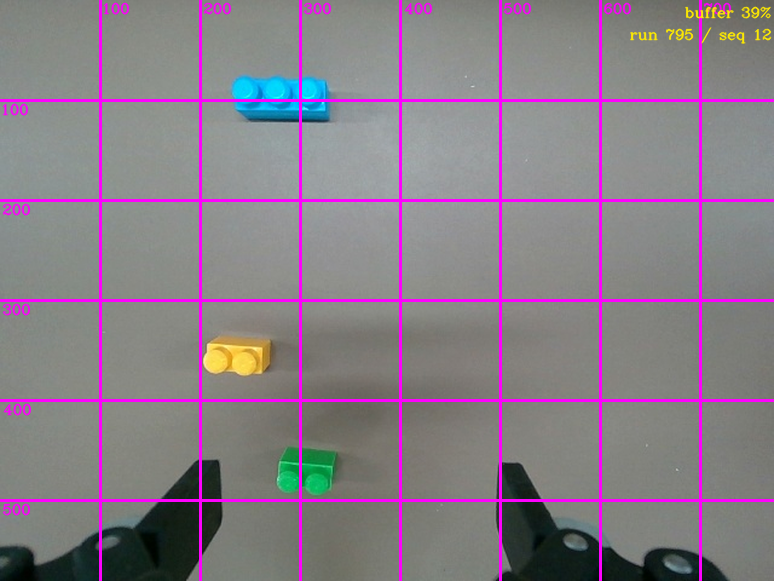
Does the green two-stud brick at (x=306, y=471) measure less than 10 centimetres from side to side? yes
